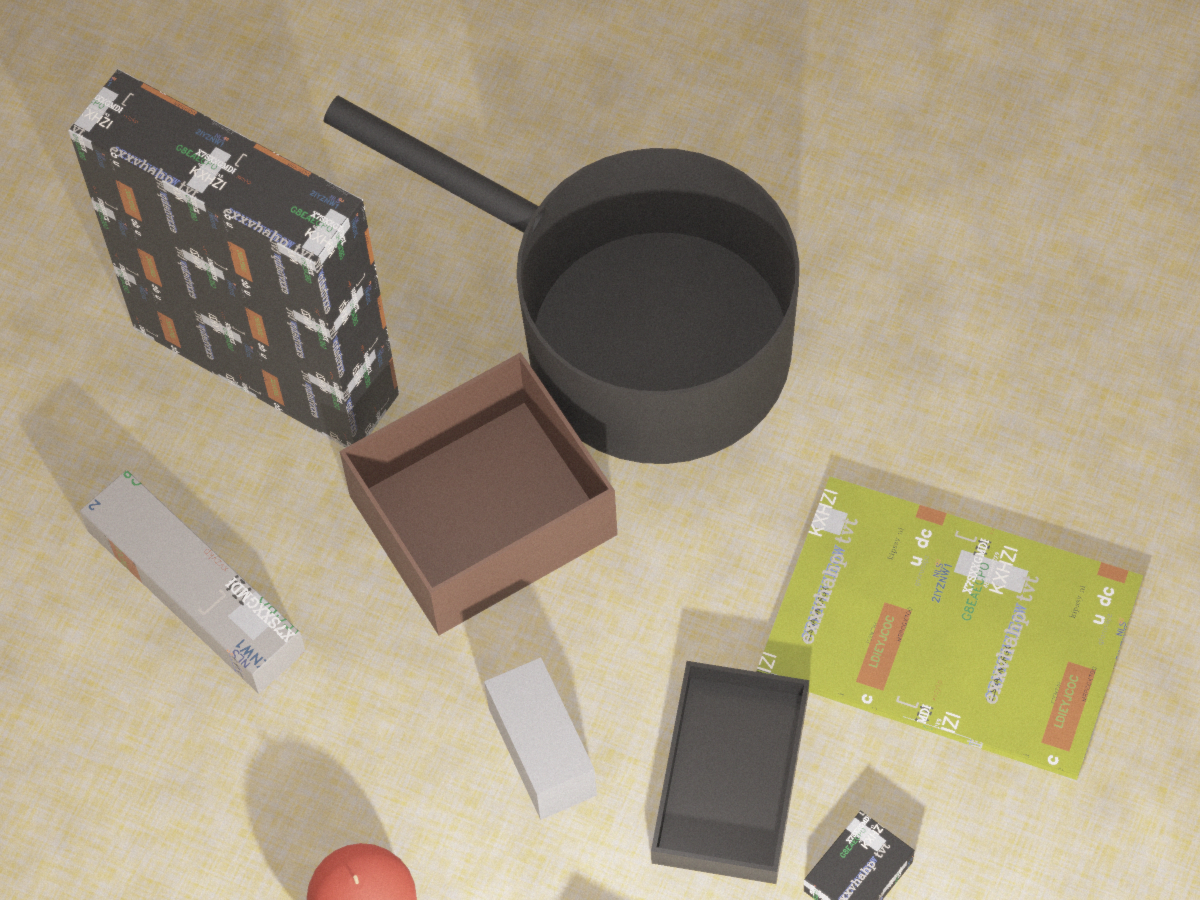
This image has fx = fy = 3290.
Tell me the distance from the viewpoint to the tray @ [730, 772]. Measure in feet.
Around 7.4 ft.
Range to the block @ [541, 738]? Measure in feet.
Around 7.3 ft.
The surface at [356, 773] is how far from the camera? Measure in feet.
Around 7.5 ft.
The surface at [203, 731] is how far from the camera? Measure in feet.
Around 7.5 ft.
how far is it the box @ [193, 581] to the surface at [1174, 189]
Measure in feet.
Around 2.6 ft.
